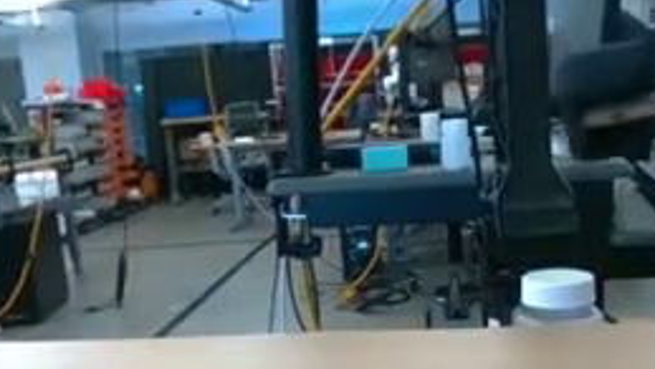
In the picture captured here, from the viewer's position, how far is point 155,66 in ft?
15.99

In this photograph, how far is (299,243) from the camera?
1120 millimetres

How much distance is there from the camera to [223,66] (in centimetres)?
492.9

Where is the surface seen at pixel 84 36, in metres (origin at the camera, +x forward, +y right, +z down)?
(4.796, -1.356, -0.816)

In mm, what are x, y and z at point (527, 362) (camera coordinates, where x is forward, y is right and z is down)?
(311, 78, 70)

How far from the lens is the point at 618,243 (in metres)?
0.96

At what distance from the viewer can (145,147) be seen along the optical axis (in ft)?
16.27

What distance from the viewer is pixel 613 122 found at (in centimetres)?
37.4

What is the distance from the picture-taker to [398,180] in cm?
101.9

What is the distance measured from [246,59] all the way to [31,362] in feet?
15.30

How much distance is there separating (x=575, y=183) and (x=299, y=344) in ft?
2.27

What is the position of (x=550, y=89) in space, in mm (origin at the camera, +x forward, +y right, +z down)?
(671, 182, -76)

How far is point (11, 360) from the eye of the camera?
364 mm

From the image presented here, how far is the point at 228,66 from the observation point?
16.184 ft
